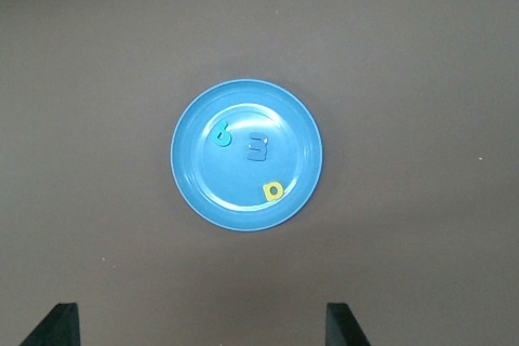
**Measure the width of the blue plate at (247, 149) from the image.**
19.6cm

